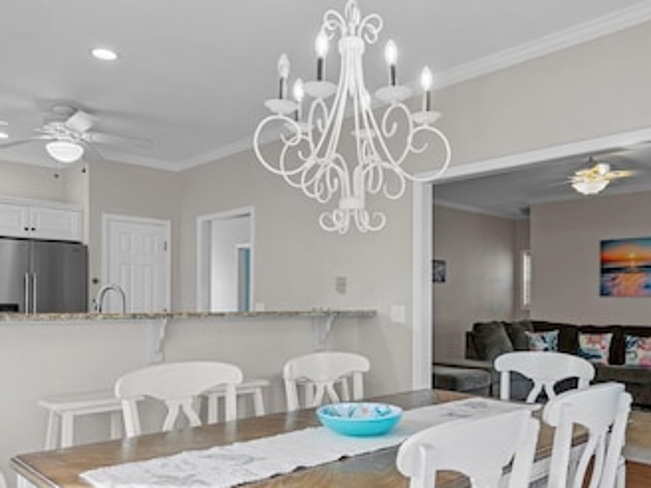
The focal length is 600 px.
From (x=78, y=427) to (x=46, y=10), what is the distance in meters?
2.11

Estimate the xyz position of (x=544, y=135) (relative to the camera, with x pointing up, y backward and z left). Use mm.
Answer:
(590, -3365, -1230)

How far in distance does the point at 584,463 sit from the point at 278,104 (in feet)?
4.92

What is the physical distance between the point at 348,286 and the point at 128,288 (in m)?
2.78

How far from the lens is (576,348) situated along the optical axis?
279 inches

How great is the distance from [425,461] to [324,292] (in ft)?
11.9

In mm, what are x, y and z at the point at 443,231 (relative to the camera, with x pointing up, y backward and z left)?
(149, -8220, -1639)

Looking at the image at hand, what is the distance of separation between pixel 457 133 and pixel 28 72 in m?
2.78

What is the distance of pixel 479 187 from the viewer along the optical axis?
7179mm

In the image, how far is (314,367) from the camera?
2.77 m

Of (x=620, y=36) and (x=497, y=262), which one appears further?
(x=497, y=262)

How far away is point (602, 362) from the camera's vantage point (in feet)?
21.8

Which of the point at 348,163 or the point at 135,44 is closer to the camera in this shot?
the point at 135,44

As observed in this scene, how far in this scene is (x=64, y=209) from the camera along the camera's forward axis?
610cm

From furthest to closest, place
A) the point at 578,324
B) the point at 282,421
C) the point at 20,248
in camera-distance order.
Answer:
the point at 578,324 > the point at 20,248 > the point at 282,421

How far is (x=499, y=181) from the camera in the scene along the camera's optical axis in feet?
22.5

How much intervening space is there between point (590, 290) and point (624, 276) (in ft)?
1.55

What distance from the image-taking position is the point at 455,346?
27.1 ft

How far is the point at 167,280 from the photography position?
6.44 m

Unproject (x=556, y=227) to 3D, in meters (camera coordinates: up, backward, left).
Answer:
(0.21, -8.08, -3.17)

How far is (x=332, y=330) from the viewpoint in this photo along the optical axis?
414 cm

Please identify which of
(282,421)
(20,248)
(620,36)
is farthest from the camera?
(20,248)

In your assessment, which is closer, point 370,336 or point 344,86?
point 344,86
